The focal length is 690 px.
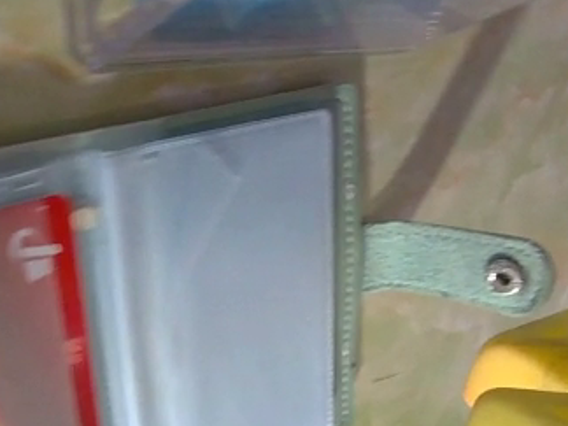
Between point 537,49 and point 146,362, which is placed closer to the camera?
point 146,362

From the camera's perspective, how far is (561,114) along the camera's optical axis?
26.6cm

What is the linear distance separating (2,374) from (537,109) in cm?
20.2

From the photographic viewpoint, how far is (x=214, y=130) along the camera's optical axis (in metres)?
0.148

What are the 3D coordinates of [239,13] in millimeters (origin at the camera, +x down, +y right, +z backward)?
(-39, -9, -134)

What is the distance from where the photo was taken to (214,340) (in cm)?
16.0

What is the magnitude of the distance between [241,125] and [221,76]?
1.2 centimetres

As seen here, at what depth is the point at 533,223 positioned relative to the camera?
0.271 metres

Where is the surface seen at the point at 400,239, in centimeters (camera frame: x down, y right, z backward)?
(0.8, 3.2, -20.1)

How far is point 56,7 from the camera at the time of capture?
0.411ft

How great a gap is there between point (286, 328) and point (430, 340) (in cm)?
8.1

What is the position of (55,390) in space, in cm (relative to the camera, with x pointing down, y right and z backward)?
(3.5, -4.5, -13.2)

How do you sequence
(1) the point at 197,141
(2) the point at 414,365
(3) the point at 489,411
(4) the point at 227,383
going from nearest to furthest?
(3) the point at 489,411 → (1) the point at 197,141 → (4) the point at 227,383 → (2) the point at 414,365

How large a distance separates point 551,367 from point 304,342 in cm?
6.6

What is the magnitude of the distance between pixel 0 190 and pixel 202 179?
0.045 m

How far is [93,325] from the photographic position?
136 millimetres

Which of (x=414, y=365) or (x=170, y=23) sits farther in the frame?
(x=414, y=365)

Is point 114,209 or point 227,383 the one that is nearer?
point 114,209

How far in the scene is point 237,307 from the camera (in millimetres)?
163

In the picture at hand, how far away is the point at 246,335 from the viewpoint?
0.548 ft

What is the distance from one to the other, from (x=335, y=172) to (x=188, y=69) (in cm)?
4.9

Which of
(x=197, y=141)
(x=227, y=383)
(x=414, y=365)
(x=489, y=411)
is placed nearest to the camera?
(x=489, y=411)

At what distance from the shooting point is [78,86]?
0.131 metres
